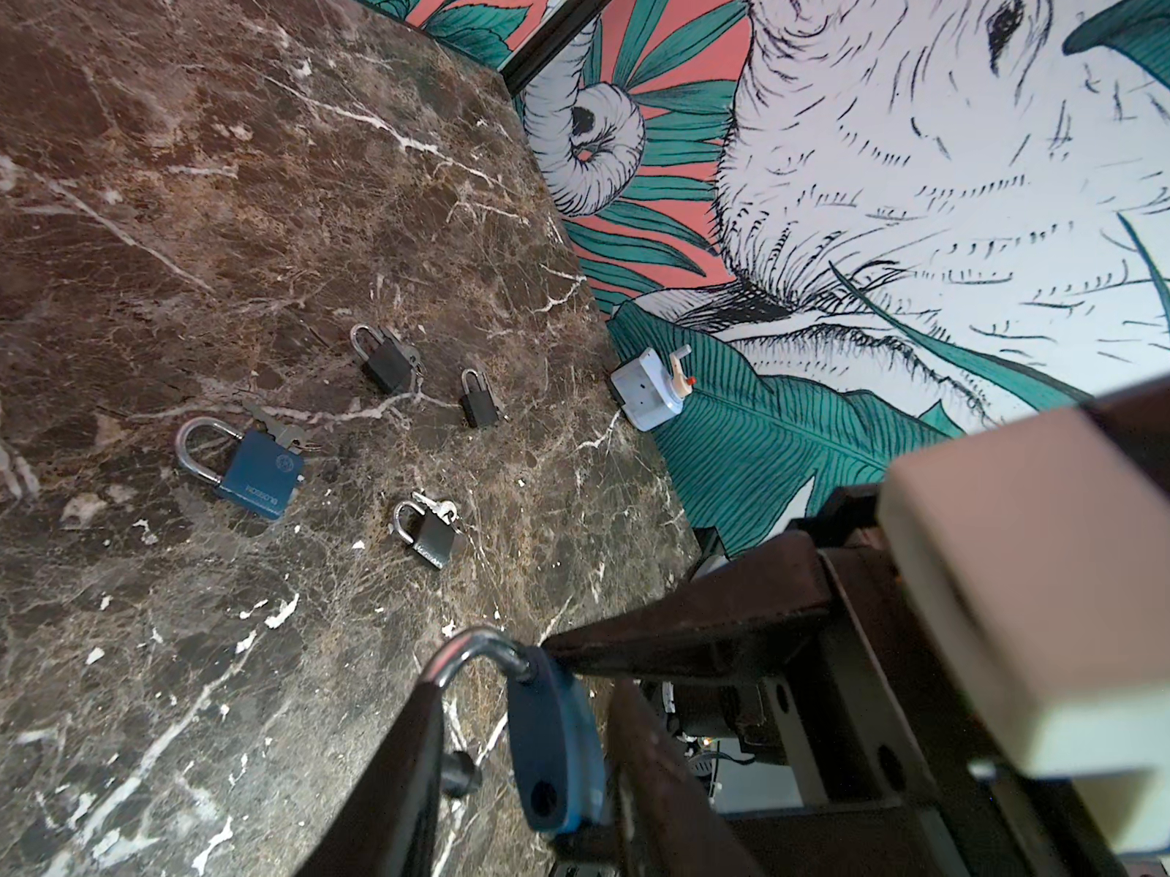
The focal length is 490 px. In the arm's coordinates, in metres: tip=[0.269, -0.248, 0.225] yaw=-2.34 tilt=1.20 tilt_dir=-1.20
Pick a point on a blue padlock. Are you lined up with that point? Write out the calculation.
Blue padlock: at (555, 744)
Where the gripper would land, going straight down: (514, 707)
Gap right in the image: about 0.029 m
Gap up in the image: about -0.005 m
Image right, in the arm's axes = (cos(yaw), sin(yaw)) = (cos(-2.34), sin(-2.34)) = (-0.696, -0.718)
Image up, in the arm's axes = (-sin(yaw), cos(yaw)) = (0.718, -0.696)
Move = gap right * image right + gap up * image up = 0.029 * (-0.696, -0.718) + (-0.005) * (0.718, -0.696) = (-0.024, -0.017) m
Target = tip + move = (0.269, -0.248) + (-0.024, -0.017) = (0.245, -0.265) m
Length of the move = sqrt((-0.024)^2 + (-0.017)^2) = 0.029 m
Lined up (within 0.02 m)? 0.029 >= 0.02, so no
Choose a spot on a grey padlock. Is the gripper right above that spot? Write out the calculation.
Grey padlock: at (433, 540)
Where the gripper would land, going straight down: (514, 707)
Gap right in the image: about 0.128 m, ignoring height (the point only appears left of the landing spot because of the viewpoint)
Gap up in the image: about 0.109 m
Image right, in the arm's axes = (cos(yaw), sin(yaw)) = (cos(-2.34), sin(-2.34)) = (-0.696, -0.718)
Image up, in the arm's axes = (-sin(yaw), cos(yaw)) = (0.718, -0.696)
Move = gap right * image right + gap up * image up = 0.128 * (-0.696, -0.718) + 0.109 * (0.718, -0.696) = (-0.011, -0.168) m
Target = tip + move = (0.269, -0.248) + (-0.011, -0.168) = (0.258, -0.416) m
Length of the move = sqrt((-0.011)^2 + (-0.168)^2) = 0.168 m
Lined up (within 0.02 m)? 0.168 >= 0.02, so no
